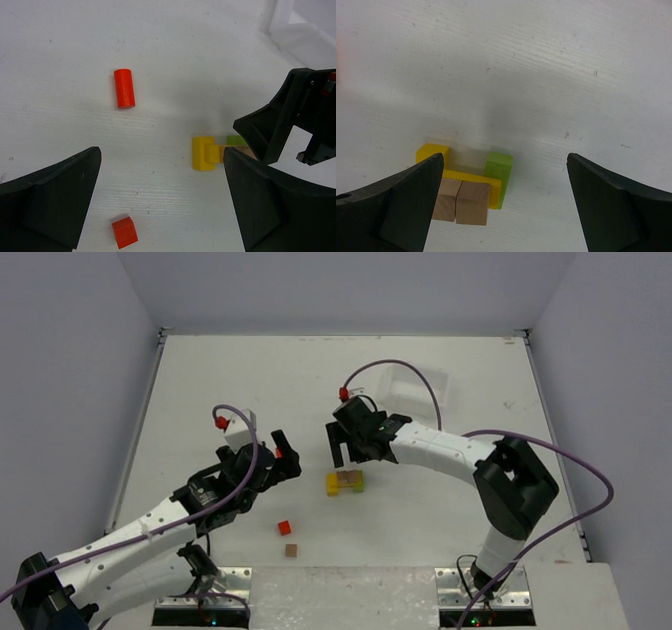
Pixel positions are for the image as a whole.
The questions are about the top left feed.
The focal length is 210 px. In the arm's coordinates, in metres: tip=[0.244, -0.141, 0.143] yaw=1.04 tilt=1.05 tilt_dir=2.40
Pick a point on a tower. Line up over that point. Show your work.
Tower: at (203, 153)
Spot straight below the gripper: (127, 161)
Error right in the image: about 0.107 m
Error up in the image: about 0.013 m
Image right, in the arm's axes = (cos(yaw), sin(yaw)) = (cos(1.04), sin(1.04)) = (0.506, 0.862)
Image up, in the arm's axes = (-sin(yaw), cos(yaw)) = (-0.862, 0.506)
Move = error right * image right + error up * image up = 0.107 * (0.506, 0.862) + 0.013 * (-0.862, 0.506) = (0.043, 0.099) m
Goal = tip + move = (0.244, -0.141) + (0.043, 0.099) = (0.287, -0.042) m
Distance to move = sqrt(0.043^2 + 0.099^2) = 0.108 m
Lined up before the move (within 0.02 m)? 0.108 >= 0.02, so no
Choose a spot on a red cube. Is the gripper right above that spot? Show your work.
Red cube: at (124, 232)
Spot straight below the gripper: (127, 161)
Error right in the image: about -0.003 m
Error up in the image: about -0.085 m
Image right, in the arm's axes = (cos(yaw), sin(yaw)) = (cos(1.04), sin(1.04)) = (0.506, 0.862)
Image up, in the arm's axes = (-sin(yaw), cos(yaw)) = (-0.862, 0.506)
Move = error right * image right + error up * image up = -0.003 * (0.506, 0.862) + (-0.085) * (-0.862, 0.506) = (0.072, -0.046) m
Goal = tip + move = (0.244, -0.141) + (0.072, -0.046) = (0.316, -0.187) m
Distance to move = sqrt(0.072^2 + (-0.046)^2) = 0.085 m
Lined up (within 0.02 m)? 0.085 >= 0.02, so no
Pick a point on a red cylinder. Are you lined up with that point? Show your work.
Red cylinder: at (124, 88)
Spot straight below the gripper: (127, 161)
Error right in the image: about -0.011 m
Error up in the image: about 0.096 m
Image right, in the arm's axes = (cos(yaw), sin(yaw)) = (cos(1.04), sin(1.04)) = (0.506, 0.862)
Image up, in the arm's axes = (-sin(yaw), cos(yaw)) = (-0.862, 0.506)
Move = error right * image right + error up * image up = -0.011 * (0.506, 0.862) + 0.096 * (-0.862, 0.506) = (-0.088, 0.039) m
Goal = tip + move = (0.244, -0.141) + (-0.088, 0.039) = (0.156, -0.102) m
Distance to move = sqrt((-0.088)^2 + 0.039^2) = 0.096 m
Lined up (within 0.02 m)? 0.096 >= 0.02, so no
